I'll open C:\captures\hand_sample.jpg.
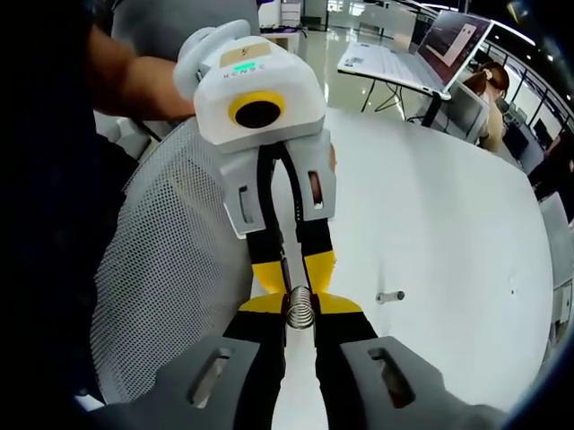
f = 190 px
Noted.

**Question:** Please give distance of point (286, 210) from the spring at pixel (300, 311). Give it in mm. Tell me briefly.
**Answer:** distance from point (286, 210) to the spring at pixel (300, 311) is roughly 212 mm

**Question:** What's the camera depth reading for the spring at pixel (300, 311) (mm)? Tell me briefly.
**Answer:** Relative to the camera, the spring at pixel (300, 311) sits at a depth of 98 mm.

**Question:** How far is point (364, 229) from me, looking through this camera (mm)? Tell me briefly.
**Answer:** Looking through the camera, point (364, 229) is about 280 mm away.

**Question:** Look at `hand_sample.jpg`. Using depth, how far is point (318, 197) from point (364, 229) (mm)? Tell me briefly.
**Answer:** The vector from point (318, 197) to point (364, 229) has a length of 182 mm.

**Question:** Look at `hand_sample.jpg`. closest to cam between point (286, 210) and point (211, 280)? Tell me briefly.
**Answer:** In the depth comparison of point (286, 210) and point (211, 280), the closer one is point (211, 280).

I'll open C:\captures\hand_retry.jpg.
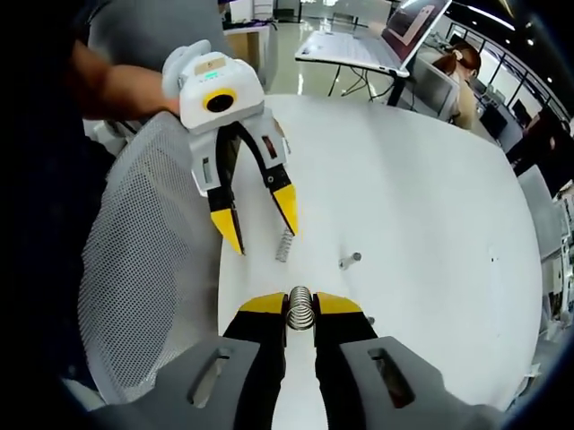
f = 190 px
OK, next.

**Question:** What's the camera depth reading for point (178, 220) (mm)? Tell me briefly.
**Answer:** In camera coordinates, point (178, 220) has a depth of 232 mm.

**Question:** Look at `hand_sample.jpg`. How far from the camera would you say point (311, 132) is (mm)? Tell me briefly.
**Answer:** Seen from the camera, point (311, 132) lies at a depth of 117 mm.

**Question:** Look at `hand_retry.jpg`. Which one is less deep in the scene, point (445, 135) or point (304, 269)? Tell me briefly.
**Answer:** Out of point (445, 135) and point (304, 269), closest to the camera is point (304, 269).

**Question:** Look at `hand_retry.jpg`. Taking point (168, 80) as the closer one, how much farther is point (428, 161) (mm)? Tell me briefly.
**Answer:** The additional distance from the camera to point (428, 161), beyond point (168, 80), is 273 mm.

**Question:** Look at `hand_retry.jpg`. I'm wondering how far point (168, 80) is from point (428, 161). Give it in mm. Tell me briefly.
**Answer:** The actual distance between point (428, 161) and point (168, 80) is close to 511 mm.

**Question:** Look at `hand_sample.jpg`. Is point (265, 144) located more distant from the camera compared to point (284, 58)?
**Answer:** Yep.

